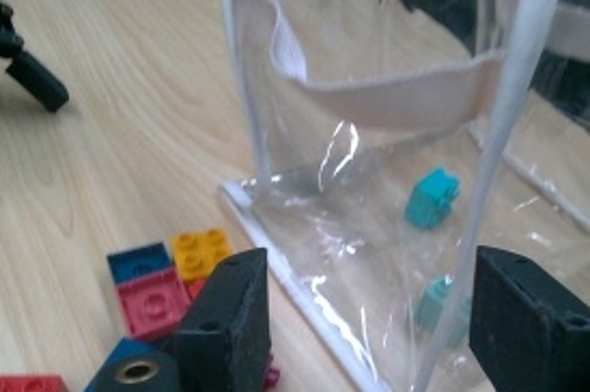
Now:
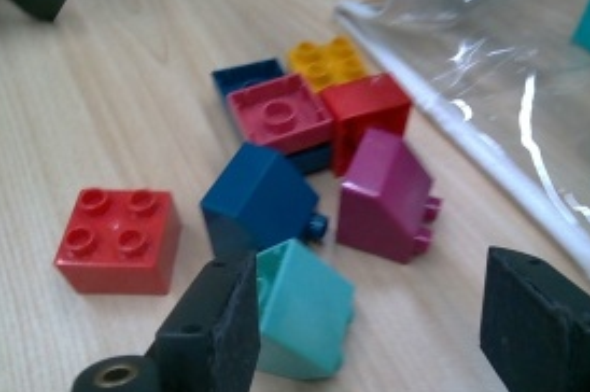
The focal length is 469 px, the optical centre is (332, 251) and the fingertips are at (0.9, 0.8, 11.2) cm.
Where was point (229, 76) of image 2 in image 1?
[121, 259]
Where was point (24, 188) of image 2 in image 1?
out of view
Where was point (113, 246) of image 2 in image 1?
out of view
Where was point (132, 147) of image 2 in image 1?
[33, 319]
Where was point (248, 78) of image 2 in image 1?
[137, 260]
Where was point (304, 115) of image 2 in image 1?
[177, 303]
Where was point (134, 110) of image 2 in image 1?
[38, 283]
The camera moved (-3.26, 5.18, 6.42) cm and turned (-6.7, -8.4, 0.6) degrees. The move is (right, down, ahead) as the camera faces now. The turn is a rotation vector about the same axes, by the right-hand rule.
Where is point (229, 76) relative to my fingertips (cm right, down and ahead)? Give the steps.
Same point in image 1: (121, 259)
Lens distortion: small
Without the rotation = (121, 259) rotated by (6.7, 8.4, -0.6) degrees = (198, 207)
Disparity in y = 207 - 76 = 131 px
Pixels from centre = 207 - 251 = -44 px
Depth = (focal length * move down - pixels from centre * move ahead) / disparity = (469 * 5.18 - (-44) * 6.42) / 131 = (2429.42 - (-282.48)) / 131 = 2711.9 / 131 = 20.7 cm
Right of the camera = (x - centre x) * depth / focal length = (229 - 332) * 20.7 / 469 = -4.5 cm
Down from the camera = (y - centre y) * depth / focal length = (76 - 251) * 20.7 / 469 = -7.7 cm
From the fingertips = (right, down, depth) - fingertips = (-4.5, -7.7, 20.7) - (0.9, 0.8, 11.2) = (-5.4, -8.5, 9.5) cm
Would closing now pinch that exact spot? no
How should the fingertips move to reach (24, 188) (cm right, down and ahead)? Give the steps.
Same point in image 1: out of view, so can't triangulate
Estimated depth ~ 18.4 cm
Right of the camera = (x - centre x) * depth / focal length = (24 - 332) * 18.4 / 469 = -12.1 cm
Down from the camera = (y - centre y) * depth / focal length = (188 - 251) * 18.4 / 469 = -2.5 cm
From the fingertips = (right, down, depth) - fingertips = (-12.1, -2.5, 18.4) - (0.9, 0.8, 11.2) = (-13.0, -3.3, 7.2) cm
Would closing now pinch that exact spot? no
